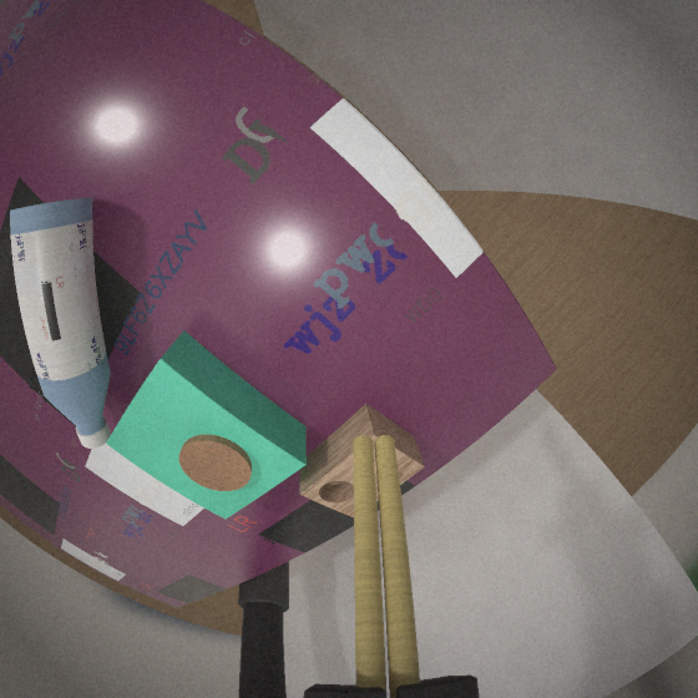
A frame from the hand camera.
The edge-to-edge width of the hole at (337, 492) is 3.0 cm.
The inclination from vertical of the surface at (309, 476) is 1°.
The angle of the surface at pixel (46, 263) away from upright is 53°.
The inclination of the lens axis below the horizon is 63°.
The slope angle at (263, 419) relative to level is 90°.
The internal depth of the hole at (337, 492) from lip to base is 2.0 cm.
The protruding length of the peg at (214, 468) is 0.6 cm.
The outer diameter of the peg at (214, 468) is 5.4 cm.
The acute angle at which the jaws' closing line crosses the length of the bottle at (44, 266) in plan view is 82°.
